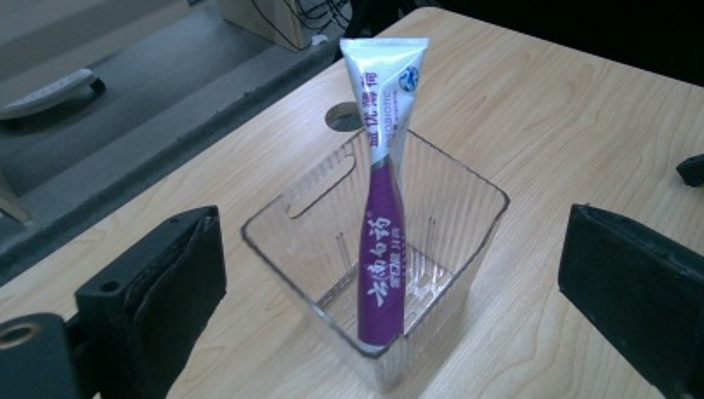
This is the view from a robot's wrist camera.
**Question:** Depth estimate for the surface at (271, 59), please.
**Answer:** 160.2 cm

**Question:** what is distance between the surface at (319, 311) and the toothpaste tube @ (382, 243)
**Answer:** 5.7 cm

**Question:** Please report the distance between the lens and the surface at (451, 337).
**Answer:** 25.3 cm

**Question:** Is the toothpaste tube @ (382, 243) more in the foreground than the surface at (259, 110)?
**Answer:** Yes

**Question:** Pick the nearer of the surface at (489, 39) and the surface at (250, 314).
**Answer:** The surface at (250, 314)

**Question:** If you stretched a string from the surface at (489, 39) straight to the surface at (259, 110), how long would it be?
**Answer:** 107.9 cm

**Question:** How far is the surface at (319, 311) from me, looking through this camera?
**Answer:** 16.3 cm

